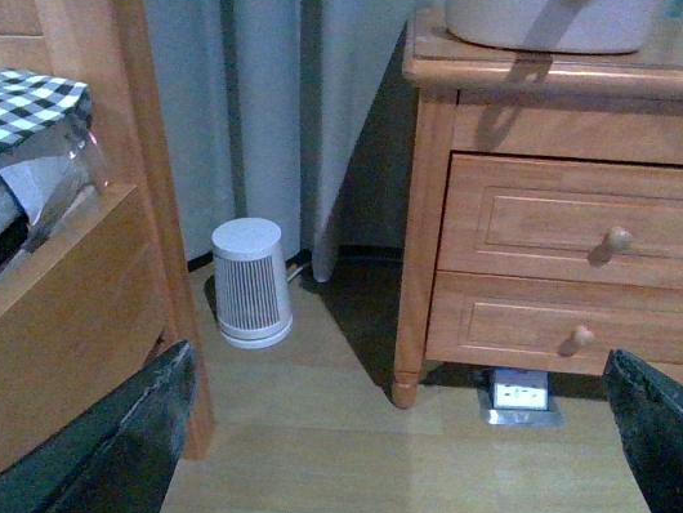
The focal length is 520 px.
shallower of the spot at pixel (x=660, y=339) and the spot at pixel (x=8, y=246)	the spot at pixel (x=8, y=246)
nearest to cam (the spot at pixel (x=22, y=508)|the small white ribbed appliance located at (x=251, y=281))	the spot at pixel (x=22, y=508)
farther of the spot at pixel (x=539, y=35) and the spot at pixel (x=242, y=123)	the spot at pixel (x=242, y=123)
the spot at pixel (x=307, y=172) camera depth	88.1cm
